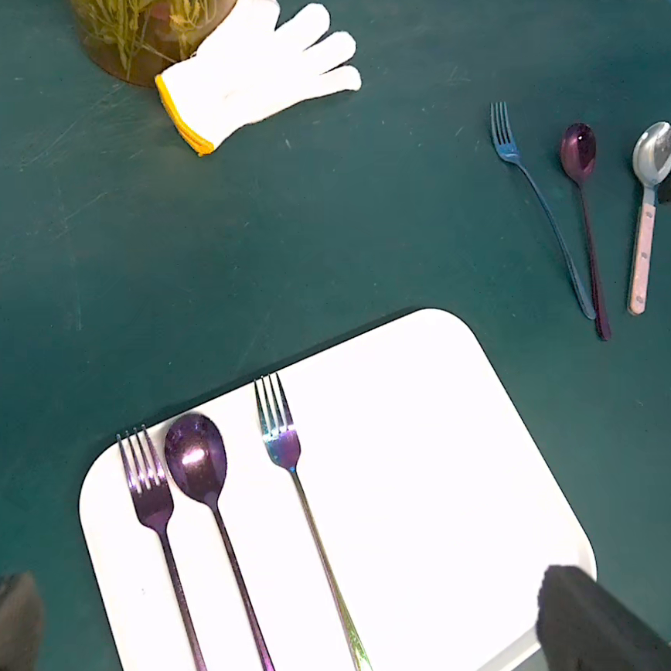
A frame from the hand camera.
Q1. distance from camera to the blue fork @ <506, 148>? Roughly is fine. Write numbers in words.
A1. Fifty centimetres.

